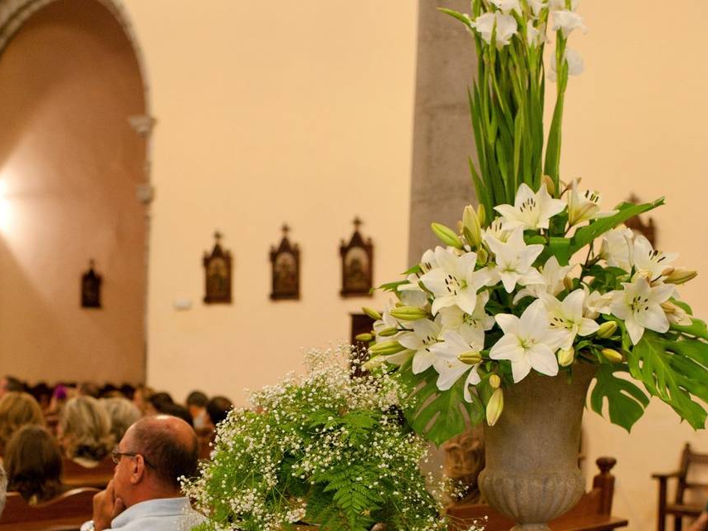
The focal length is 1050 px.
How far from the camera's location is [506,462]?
2.07m

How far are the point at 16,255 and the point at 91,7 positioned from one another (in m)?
4.07

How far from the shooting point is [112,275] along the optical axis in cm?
1598

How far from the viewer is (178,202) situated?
12.1 m

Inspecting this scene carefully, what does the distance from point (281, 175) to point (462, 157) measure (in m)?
6.62

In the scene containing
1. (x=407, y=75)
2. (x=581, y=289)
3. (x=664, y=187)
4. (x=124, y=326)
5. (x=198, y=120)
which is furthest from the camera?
(x=124, y=326)

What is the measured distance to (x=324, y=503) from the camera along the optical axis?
196 centimetres

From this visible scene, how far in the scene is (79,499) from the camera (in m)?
4.50

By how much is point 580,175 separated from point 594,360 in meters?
6.44

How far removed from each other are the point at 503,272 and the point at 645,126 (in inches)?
251

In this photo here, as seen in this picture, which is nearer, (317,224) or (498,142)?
(498,142)

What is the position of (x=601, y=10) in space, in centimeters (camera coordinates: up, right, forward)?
(201, 194, 826)

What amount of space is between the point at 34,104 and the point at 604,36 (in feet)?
35.6

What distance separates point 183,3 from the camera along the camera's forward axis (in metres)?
12.2

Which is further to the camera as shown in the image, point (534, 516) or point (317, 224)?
point (317, 224)

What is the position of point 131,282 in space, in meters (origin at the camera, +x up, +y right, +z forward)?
(-0.26, -3.36, 15.91)

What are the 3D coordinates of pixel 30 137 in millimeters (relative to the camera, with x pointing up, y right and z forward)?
(2017, -5091, 16557)

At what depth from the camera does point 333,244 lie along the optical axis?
1034 centimetres

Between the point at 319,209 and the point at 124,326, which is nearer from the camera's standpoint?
the point at 319,209

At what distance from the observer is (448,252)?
2.01 metres

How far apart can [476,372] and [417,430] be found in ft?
0.64

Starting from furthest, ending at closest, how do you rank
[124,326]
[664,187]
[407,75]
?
[124,326], [407,75], [664,187]

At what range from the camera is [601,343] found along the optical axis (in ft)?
6.58
